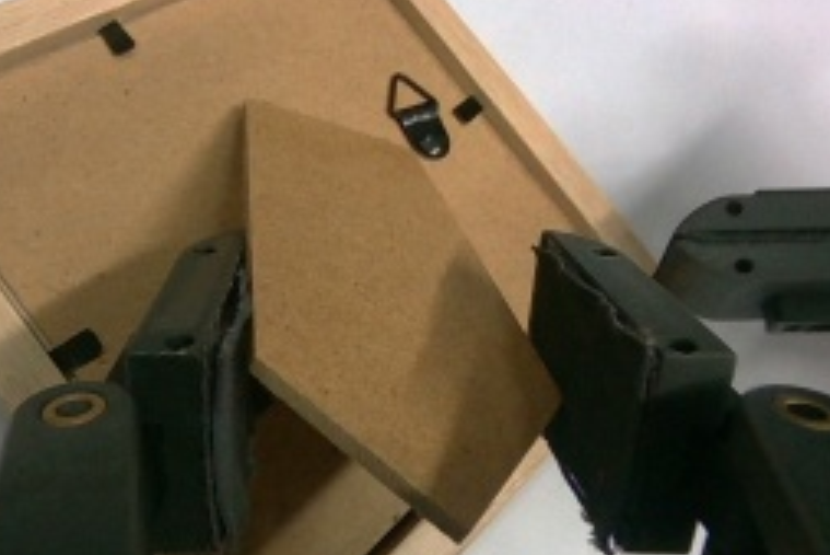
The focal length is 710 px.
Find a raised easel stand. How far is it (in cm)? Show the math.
Location: (382, 316)
Edges: (247, 193), (537, 439)
Size in pixels = √((537 - 247)² + (439 - 193)²) = 380 px
True size ≈ 4.9 cm
Depth = focal length × true size / size in pixels = 710 × 4.9 / 380 = 9.2 cm
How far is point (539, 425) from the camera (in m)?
0.081
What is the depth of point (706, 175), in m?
0.215
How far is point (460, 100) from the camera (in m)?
0.154
